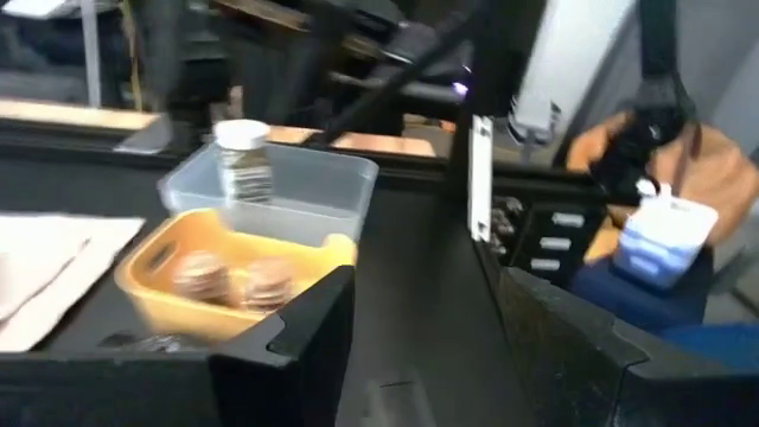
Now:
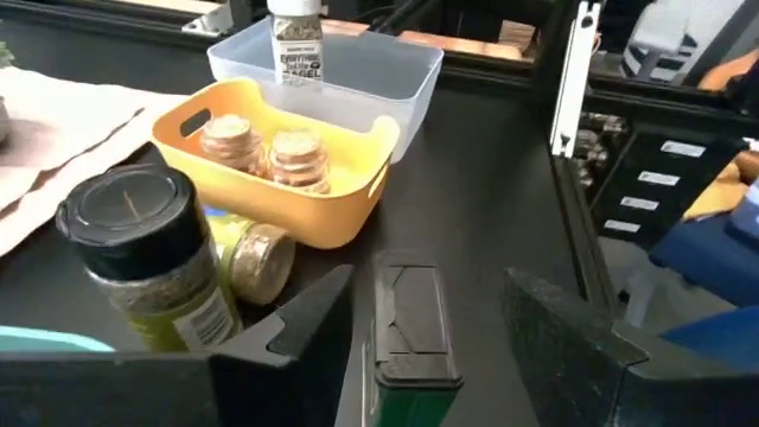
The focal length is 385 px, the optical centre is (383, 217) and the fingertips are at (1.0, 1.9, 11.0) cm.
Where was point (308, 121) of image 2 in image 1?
[264, 241]
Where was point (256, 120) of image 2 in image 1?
[218, 247]
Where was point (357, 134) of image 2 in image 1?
[312, 249]
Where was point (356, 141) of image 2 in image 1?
[311, 256]
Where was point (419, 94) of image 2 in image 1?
[360, 206]
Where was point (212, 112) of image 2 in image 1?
[177, 245]
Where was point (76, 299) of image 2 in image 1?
out of view
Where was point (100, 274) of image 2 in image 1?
out of view
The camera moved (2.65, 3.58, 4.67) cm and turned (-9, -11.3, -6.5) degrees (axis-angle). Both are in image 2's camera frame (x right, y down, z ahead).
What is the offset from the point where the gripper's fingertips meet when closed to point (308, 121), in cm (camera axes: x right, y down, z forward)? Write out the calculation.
In image 1: (264, 241)
Lens distortion: small
With the camera's turn undone = (264, 241) rotated by (9, 11.3, 6.5) degrees = (345, 172)
Shift in y = 172 − 121 = 51 px
Pixels from centre = 172 − 217 = -45 px
Depth = (focal length × move down − pixels from centre × move ahead) ÷ shift = (385 × 3.58 − (-45) × 4.67) ÷ 51 = (1378.3 − (-210.15)) ÷ 51 = 1588.45 ÷ 51 = 31.1 cm
Right of the camera = (x − centre x) × depth ÷ focal length = (308 − 383) × 31.1 ÷ 385 = -6.1 cm
Down from the camera = (y − centre y) × depth ÷ focal length = (121 − 217) × 31.1 ÷ 385 = -7.8 cm
From the fingertips = (right, down, depth) − fingertips = (-6.1, -7.8, 31.1) − (1.0, 1.9, 11.0) = (-7.1, -9.7, 20.1) cm
Between the fingers? no
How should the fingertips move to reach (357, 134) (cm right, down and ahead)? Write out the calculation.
In image 1: (312, 249)
Lens distortion: small
With the camera's turn undone = (312, 249) rotated by (9, 11.3, 6.5) degrees = (389, 184)
Shift in y = 184 − 134 = 50 px
Pixels from centre = 184 − 217 = -33 px
Depth = (focal length × move down − pixels from centre × move ahead) ÷ shift = (385 × 3.58 − (-33) × 4.67) ÷ 50 = (1378.3 − (-154.11)) ÷ 50 = 1532.41 ÷ 50 = 30.6 cm
Right of the camera = (x − centre x) × depth ÷ focal length = (357 − 383) × 30.6 ÷ 385 = -2.1 cm
Down from the camera = (y − centre y) × depth ÷ focal length = (134 − 217) × 30.6 ÷ 385 = -6.6 cm
From the fingertips = (right, down, depth) − fingertips = (-2.1, -6.6, 30.6) − (1.0, 1.9, 11.0) = (-3.1, -8.5, 19.6) cm
Between the fingers? no
